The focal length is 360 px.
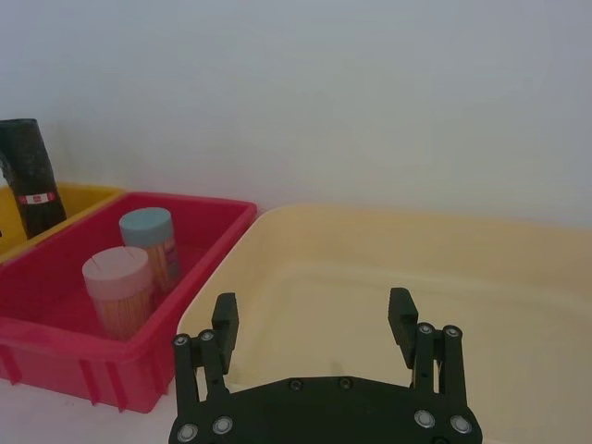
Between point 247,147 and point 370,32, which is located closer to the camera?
point 370,32

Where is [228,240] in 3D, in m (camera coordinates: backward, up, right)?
(-0.344, -0.018, -0.066)

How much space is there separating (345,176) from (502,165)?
155 mm

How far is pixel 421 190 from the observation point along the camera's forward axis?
15.14 inches

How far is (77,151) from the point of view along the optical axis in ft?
1.514

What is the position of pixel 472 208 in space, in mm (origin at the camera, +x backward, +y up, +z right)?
(-378, 14, 182)

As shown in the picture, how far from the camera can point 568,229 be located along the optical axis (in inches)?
13.15

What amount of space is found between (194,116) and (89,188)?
0.179 meters

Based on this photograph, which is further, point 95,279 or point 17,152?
point 17,152

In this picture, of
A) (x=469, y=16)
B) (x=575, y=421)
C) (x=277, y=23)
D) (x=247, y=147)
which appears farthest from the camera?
(x=247, y=147)

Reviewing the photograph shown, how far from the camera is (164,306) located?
261 mm

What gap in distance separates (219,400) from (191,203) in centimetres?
34.8

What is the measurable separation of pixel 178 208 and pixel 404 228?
0.263m

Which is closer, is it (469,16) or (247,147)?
(469,16)

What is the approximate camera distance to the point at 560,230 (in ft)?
1.105

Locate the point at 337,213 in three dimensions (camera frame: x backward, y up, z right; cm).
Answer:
(-39.4, 1.0, 4.3)

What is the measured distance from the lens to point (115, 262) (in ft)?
0.945

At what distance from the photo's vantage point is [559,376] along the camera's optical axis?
281 millimetres

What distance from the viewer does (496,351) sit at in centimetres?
30.4

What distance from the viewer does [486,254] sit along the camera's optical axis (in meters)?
0.367

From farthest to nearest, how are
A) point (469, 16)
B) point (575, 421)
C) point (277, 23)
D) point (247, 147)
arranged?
point (247, 147) → point (277, 23) → point (469, 16) → point (575, 421)

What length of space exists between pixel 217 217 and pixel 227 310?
28.0 cm

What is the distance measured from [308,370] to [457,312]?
156mm
